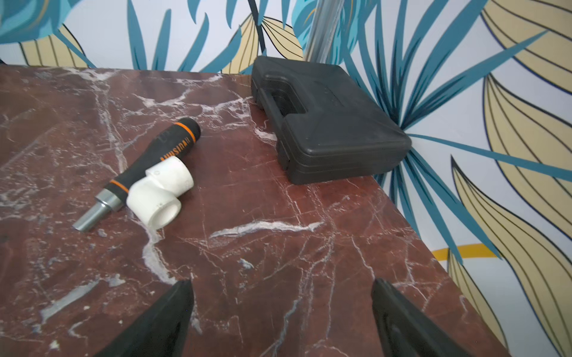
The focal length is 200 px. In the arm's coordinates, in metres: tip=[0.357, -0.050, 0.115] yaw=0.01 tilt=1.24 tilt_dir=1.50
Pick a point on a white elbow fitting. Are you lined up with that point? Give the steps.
White elbow fitting: pixel (153, 203)
Going straight down, the gripper lands at: (255, 330)
Offset right in the picture ~ -0.103 m
Offset up in the picture ~ 0.078 m
Picture right, in the arm's axes = (cos(yaw), sin(yaw)) = (cos(0.01), sin(0.01)) = (1.000, 0.010)
Picture up, in the arm's axes = (-sin(yaw), cos(yaw)) = (-0.010, 1.000)
Move = offset right * picture right + offset up * picture up = -0.103 * (1.000, 0.010) + 0.078 * (-0.010, 1.000) = (-0.104, 0.077) m
Target = tip + move = (0.357, -0.050) + (-0.104, 0.077) = (0.253, 0.027) m
Distance to move = sqrt((-0.104)**2 + 0.077**2) = 0.129 m
Lined up (within 0.02 m)? 0.129 >= 0.02, so no
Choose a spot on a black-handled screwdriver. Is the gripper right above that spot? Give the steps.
Black-handled screwdriver: pixel (173, 143)
Going straight down, the gripper lands at: (255, 330)
Offset right in the picture ~ -0.113 m
Offset up in the picture ~ 0.155 m
Picture right, in the arm's axes = (cos(yaw), sin(yaw)) = (cos(0.01), sin(0.01)) = (1.000, 0.010)
Picture up, in the arm's axes = (-sin(yaw), cos(yaw)) = (-0.010, 1.000)
Move = offset right * picture right + offset up * picture up = -0.113 * (1.000, 0.010) + 0.155 * (-0.010, 1.000) = (-0.115, 0.154) m
Target = tip + move = (0.357, -0.050) + (-0.115, 0.154) = (0.242, 0.104) m
Distance to move = sqrt((-0.115)**2 + 0.154**2) = 0.192 m
Lined up (within 0.02 m)? 0.192 >= 0.02, so no
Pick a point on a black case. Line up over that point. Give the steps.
Black case: pixel (340, 139)
Going straight down, the gripper lands at: (255, 330)
Offset right in the picture ~ 0.080 m
Offset up in the picture ~ 0.174 m
Picture right, in the arm's axes = (cos(yaw), sin(yaw)) = (cos(0.01), sin(0.01)) = (1.000, 0.010)
Picture up, in the arm's axes = (-sin(yaw), cos(yaw)) = (-0.010, 1.000)
Move = offset right * picture right + offset up * picture up = 0.080 * (1.000, 0.010) + 0.174 * (-0.010, 1.000) = (0.078, 0.175) m
Target = tip + move = (0.357, -0.050) + (0.078, 0.175) = (0.435, 0.125) m
Distance to move = sqrt(0.078**2 + 0.175**2) = 0.192 m
Lined up already (within 0.02 m)? 0.192 >= 0.02, so no
